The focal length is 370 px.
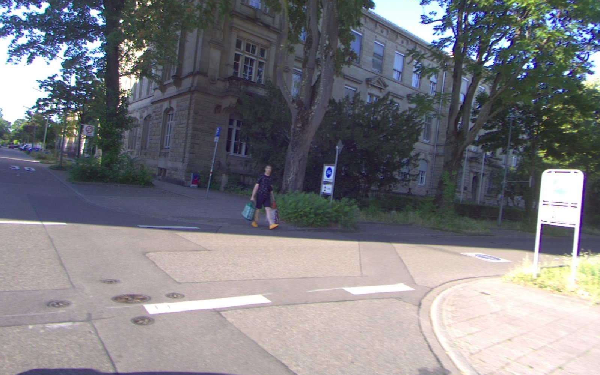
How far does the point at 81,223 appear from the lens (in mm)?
7825

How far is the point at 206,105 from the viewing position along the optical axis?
2351 centimetres

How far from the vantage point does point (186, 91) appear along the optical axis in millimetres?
23559

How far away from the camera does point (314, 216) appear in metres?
12.5

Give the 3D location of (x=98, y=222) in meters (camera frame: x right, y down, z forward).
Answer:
(-4.61, 0.78, 8.30)

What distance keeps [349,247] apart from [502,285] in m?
3.41

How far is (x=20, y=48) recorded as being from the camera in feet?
61.4

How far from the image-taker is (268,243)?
8584 millimetres

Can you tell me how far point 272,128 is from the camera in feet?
65.1

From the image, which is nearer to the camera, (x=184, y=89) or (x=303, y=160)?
(x=303, y=160)

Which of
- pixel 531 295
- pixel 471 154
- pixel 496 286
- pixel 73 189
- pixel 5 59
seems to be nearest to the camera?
pixel 531 295

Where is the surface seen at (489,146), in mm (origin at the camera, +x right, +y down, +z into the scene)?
(15179, -3187, 30452)

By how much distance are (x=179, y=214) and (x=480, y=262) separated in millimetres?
8961

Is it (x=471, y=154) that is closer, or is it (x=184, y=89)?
(x=184, y=89)

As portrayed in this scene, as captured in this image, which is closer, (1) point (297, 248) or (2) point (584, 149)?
(1) point (297, 248)

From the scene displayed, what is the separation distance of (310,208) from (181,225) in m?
4.75

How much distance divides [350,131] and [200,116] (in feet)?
31.2

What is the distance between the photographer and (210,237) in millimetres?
8444

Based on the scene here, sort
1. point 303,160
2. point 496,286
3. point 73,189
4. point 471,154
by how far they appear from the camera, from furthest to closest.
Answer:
point 471,154 > point 73,189 > point 303,160 > point 496,286

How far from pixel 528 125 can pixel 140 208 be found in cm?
2700

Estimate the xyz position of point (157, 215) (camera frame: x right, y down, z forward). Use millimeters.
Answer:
(-4290, 816, 10945)

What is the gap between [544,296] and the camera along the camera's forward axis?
710 cm

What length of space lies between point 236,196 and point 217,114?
6598 mm
